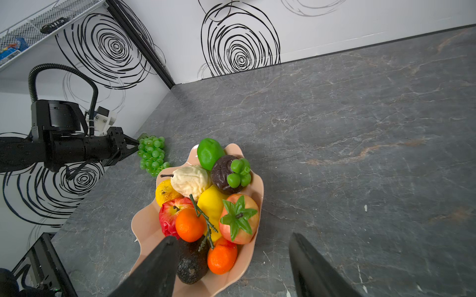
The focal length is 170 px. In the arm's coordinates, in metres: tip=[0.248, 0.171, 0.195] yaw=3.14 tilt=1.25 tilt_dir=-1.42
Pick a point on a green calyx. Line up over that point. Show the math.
Green calyx: at (239, 222)
Where the gripper would land: (291, 281)
Gap right in the image ≈ -0.032 m
Gap up in the image ≈ 0.047 m
Image right, in the arm's axes = (cos(yaw), sin(yaw)) = (cos(3.14), sin(3.14)) = (-1.000, 0.002)
Image up, in the arm's axes = (-sin(yaw), cos(yaw)) = (-0.002, -1.000)
Move = gap right × image right + gap up × image up = -0.032 × (-1.000, 0.002) + 0.047 × (-0.002, -1.000) = (0.032, -0.047) m
New position = tip + move = (0.248, 0.171) + (0.032, -0.047) = (0.280, 0.124) m
Distance to move = √(0.032² + (-0.047)²) = 0.057 m
Lined up to begin with (within 0.02 m)? 0.057 ≥ 0.02, so no
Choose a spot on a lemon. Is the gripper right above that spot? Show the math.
Lemon: at (212, 203)
Where the gripper would land: (291, 281)
Gap right in the image ≈ -0.087 m
Gap up in the image ≈ 0.091 m
Image right, in the arm's axes = (cos(yaw), sin(yaw)) = (cos(3.14), sin(3.14)) = (-1.000, 0.002)
Image up, in the arm's axes = (-sin(yaw), cos(yaw)) = (-0.002, -1.000)
Move = gap right × image right + gap up × image up = -0.087 × (-1.000, 0.002) + 0.091 × (-0.002, -1.000) = (0.087, -0.091) m
New position = tip + move = (0.248, 0.171) + (0.087, -0.091) = (0.335, 0.080) m
Distance to move = √(0.087² + (-0.091)²) = 0.126 m
Lined up (within 0.02 m)? 0.126 ≥ 0.02, so no
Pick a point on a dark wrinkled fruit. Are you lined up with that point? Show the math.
Dark wrinkled fruit: at (192, 267)
Where the gripper would land: (291, 281)
Gap right in the image ≈ -0.104 m
Gap up in the image ≈ 0.012 m
Image right, in the arm's axes = (cos(yaw), sin(yaw)) = (cos(3.14), sin(3.14)) = (-1.000, 0.002)
Image up, in the arm's axes = (-sin(yaw), cos(yaw)) = (-0.002, -1.000)
Move = gap right × image right + gap up × image up = -0.104 × (-1.000, 0.002) + 0.012 × (-0.002, -1.000) = (0.104, -0.012) m
New position = tip + move = (0.248, 0.171) + (0.104, -0.012) = (0.352, 0.159) m
Distance to move = √(0.104² + (-0.012)²) = 0.105 m
Lined up (within 0.02 m)? 0.105 ≥ 0.02, so no
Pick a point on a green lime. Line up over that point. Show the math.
Green lime: at (208, 153)
Where the gripper would land: (291, 281)
Gap right in the image ≈ -0.087 m
Gap up in the image ≈ 0.169 m
Image right, in the arm's axes = (cos(yaw), sin(yaw)) = (cos(3.14), sin(3.14)) = (-1.000, 0.002)
Image up, in the arm's axes = (-sin(yaw), cos(yaw)) = (-0.002, -1.000)
Move = gap right × image right + gap up × image up = -0.087 × (-1.000, 0.002) + 0.169 × (-0.002, -1.000) = (0.087, -0.169) m
New position = tip + move = (0.248, 0.171) + (0.087, -0.169) = (0.335, 0.002) m
Distance to move = √(0.087² + (-0.169)²) = 0.190 m
Lined up to begin with (within 0.02 m)? 0.190 ≥ 0.02, so no
